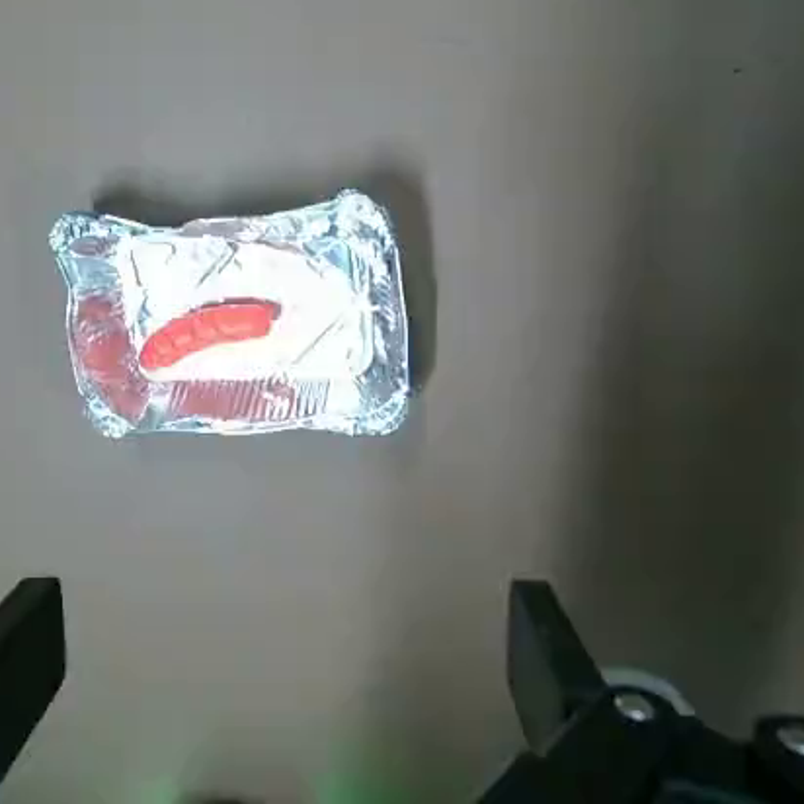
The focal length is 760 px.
Q: How much further along its pointing direction must the tool tip go to reach the level of the sausage seen at [211, 332]?
A: 37.0 centimeters
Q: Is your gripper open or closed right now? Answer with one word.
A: Open
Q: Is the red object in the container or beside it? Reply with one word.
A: In
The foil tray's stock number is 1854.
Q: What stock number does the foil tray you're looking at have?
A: Stock number 1854
Q: Would you say the sausage seen at [211, 332] is left or right of the gripper?
A: Left
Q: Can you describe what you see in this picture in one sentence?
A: A red, curved, sausage-like object lies in a shiny foil tray on a plain grey surface, with the black jaws of a gripper at the bottom of the view.
